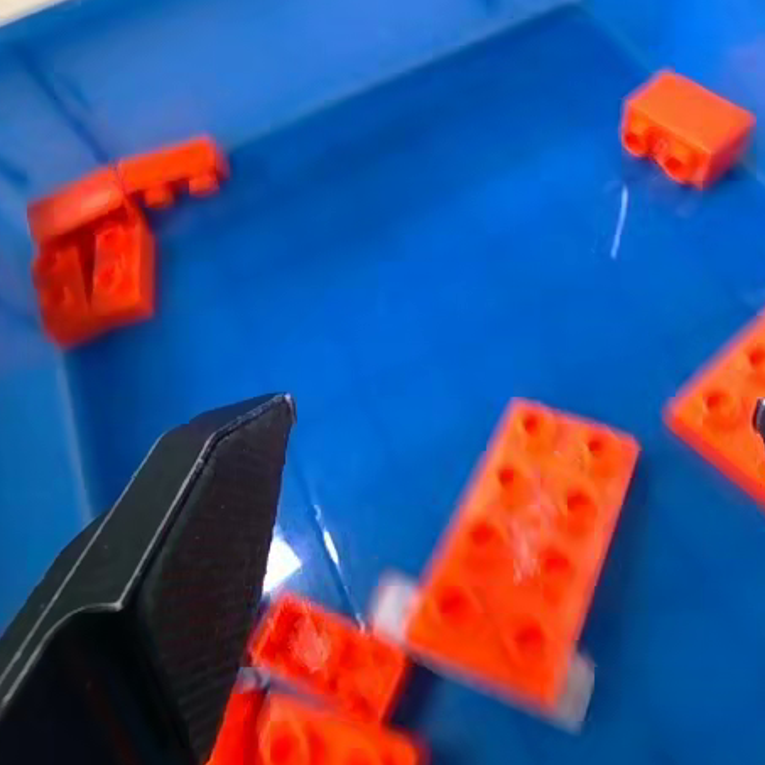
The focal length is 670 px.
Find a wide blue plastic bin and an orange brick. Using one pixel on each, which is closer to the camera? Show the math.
Wide blue plastic bin: at (434, 230), depth ≈ 20.1 cm
Orange brick: at (306, 647), depth ≈ 13.1 cm
Comparison: 13.1 < 20.1
Closer: orange brick
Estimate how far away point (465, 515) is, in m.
0.139
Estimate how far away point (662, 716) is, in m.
0.132
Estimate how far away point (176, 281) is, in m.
0.203
